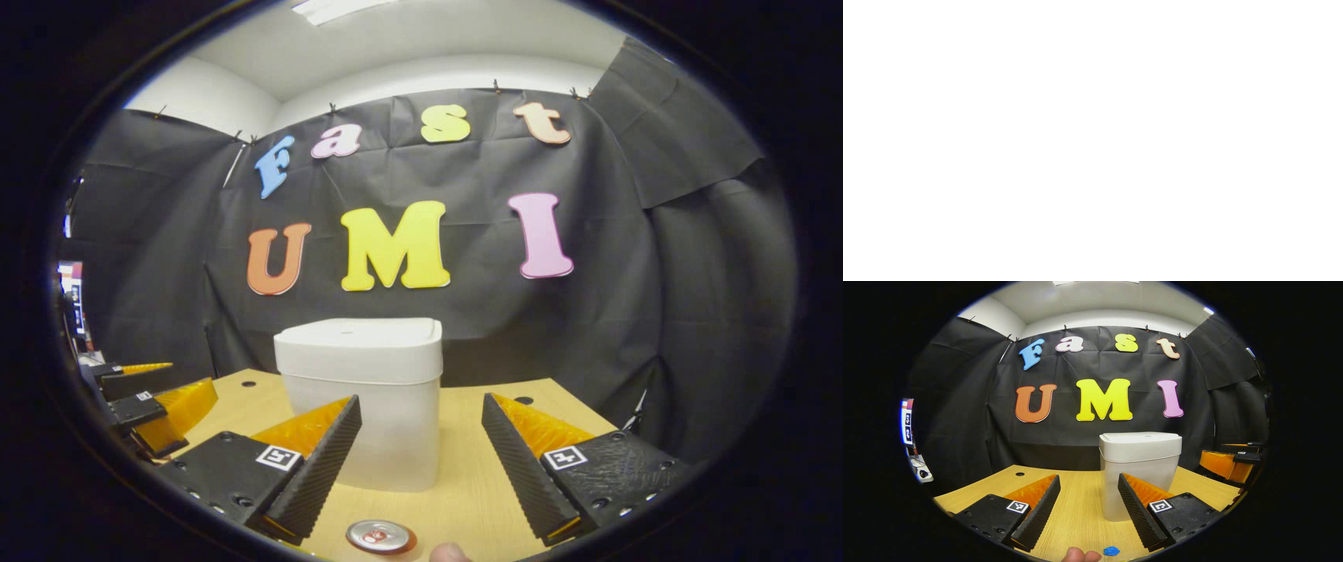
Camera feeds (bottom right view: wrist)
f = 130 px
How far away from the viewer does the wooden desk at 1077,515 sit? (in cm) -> 27.9
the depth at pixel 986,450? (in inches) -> 23.7
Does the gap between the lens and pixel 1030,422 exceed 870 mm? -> no
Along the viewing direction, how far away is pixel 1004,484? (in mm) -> 396
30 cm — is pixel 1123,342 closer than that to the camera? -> no
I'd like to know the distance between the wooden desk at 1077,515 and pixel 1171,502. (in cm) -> 34.3
